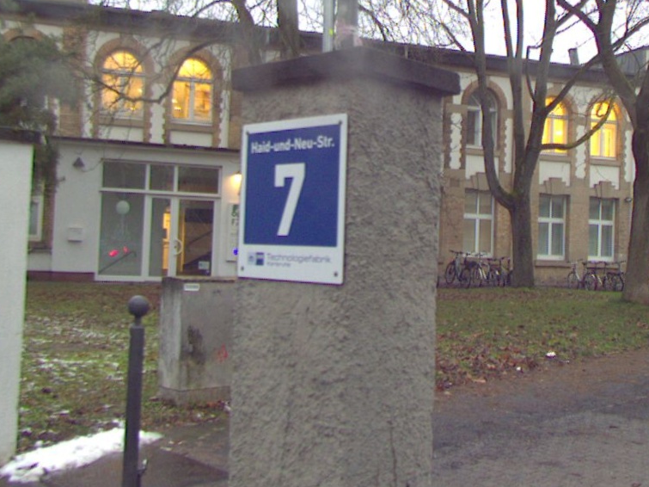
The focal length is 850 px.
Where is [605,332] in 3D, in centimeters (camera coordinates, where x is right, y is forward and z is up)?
(399, 1193, -120)

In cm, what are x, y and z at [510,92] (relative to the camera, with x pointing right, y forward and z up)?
(654, 2933, 506)

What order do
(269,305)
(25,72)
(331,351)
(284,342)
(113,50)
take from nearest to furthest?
(331,351) → (284,342) → (269,305) → (25,72) → (113,50)

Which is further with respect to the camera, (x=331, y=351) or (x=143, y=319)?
(x=331, y=351)

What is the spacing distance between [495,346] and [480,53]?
14.8 meters

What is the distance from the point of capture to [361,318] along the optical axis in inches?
506

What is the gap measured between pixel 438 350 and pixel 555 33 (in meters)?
13.9

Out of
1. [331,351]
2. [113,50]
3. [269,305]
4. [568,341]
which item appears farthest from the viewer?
[113,50]

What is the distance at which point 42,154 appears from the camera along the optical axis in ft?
16.1

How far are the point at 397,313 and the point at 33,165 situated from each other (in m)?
9.50

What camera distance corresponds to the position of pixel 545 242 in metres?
30.6

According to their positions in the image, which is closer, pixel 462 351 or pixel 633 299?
pixel 462 351

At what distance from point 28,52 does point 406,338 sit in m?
12.4

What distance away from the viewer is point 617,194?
3063cm

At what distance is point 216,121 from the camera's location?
26470mm

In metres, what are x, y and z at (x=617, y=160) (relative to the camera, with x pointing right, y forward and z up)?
(10.74, 30.59, 2.91)

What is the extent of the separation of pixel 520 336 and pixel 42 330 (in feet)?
19.8

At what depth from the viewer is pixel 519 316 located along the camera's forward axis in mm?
14075

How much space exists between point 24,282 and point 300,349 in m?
4.62

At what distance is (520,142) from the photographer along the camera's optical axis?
23600mm

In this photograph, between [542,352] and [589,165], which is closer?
[542,352]

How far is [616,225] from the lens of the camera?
30.9m

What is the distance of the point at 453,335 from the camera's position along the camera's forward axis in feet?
37.2
